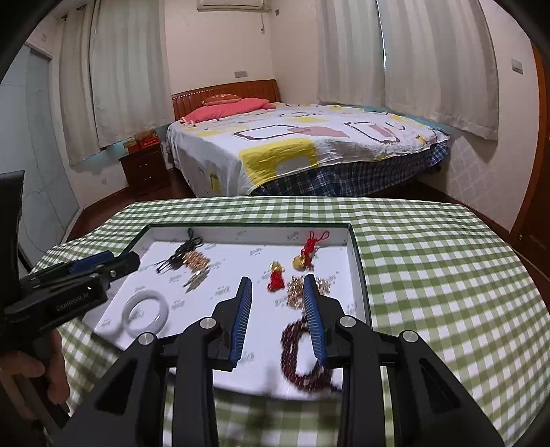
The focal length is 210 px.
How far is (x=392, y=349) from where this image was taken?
6.3 centimetres

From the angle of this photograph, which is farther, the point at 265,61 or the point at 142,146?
the point at 265,61

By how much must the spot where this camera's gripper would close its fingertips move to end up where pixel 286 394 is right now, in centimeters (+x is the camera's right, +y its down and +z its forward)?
(0.6, 10.1, 0.9)

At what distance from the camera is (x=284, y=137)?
57.3 cm

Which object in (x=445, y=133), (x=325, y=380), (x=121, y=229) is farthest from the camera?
(x=445, y=133)

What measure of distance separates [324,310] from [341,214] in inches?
12.56

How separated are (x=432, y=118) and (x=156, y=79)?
8.351 ft

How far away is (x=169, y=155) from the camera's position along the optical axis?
2075 mm

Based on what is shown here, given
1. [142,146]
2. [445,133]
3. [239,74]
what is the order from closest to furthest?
[445,133] < [142,146] < [239,74]

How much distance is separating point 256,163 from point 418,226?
0.377 m

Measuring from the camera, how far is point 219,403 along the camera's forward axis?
5.21 inches

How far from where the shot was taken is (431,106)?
94.1cm

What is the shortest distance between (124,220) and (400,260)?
2.049 feet

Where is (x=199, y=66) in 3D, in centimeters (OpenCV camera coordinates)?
(-92.0, -193.5, 179.7)

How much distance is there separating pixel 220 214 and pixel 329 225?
242mm

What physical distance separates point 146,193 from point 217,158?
1769mm

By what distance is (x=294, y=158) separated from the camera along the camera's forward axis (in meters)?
0.526

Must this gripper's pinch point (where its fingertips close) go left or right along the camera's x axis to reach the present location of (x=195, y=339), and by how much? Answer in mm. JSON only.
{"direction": "left", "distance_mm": 32}

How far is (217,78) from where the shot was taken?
6.541 ft

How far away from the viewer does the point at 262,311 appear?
0.699 ft

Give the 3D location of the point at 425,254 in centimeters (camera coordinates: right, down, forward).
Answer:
(21.5, 3.5, 25.1)

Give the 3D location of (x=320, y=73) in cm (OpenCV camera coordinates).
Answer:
(42.1, -154.6, 163.1)

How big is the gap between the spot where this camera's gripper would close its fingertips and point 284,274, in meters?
0.125

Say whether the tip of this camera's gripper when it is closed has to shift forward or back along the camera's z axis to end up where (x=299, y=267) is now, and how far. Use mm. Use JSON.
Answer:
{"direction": "forward", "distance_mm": 125}

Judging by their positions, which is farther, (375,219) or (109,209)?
(109,209)

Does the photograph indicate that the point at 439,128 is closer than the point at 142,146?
Yes

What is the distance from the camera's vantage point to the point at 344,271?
245 mm
